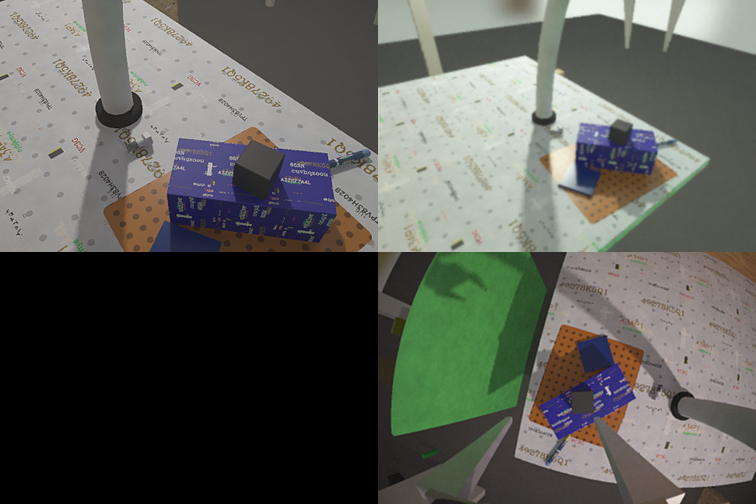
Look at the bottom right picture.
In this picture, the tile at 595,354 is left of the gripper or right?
right
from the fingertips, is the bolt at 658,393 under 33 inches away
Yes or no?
yes
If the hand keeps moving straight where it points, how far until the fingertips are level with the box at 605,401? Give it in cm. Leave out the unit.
23.4
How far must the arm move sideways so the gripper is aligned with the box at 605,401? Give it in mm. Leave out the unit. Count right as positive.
111
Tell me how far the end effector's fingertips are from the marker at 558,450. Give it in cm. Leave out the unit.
36.9
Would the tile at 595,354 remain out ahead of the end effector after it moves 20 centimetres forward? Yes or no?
yes
